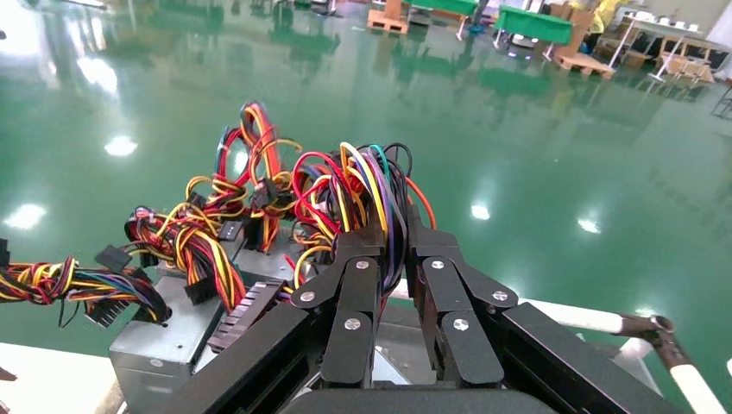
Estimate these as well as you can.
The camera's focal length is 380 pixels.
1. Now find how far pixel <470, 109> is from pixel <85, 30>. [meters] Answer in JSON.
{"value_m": 3.498}
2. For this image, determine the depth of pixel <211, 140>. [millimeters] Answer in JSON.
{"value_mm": 2305}
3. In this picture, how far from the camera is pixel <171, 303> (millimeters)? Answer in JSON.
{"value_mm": 308}
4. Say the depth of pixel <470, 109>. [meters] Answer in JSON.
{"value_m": 3.383}
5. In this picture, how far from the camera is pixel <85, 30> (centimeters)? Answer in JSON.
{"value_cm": 329.8}
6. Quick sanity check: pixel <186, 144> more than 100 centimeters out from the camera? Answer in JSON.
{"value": true}
